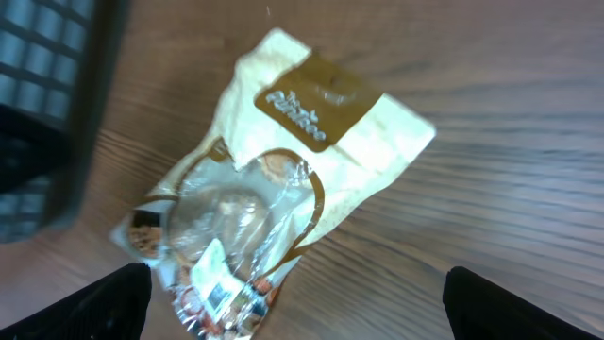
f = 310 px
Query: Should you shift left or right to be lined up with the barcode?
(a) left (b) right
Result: (a)
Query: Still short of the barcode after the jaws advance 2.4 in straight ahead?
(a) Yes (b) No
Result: (a)
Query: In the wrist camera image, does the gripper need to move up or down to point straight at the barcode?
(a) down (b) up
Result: (a)
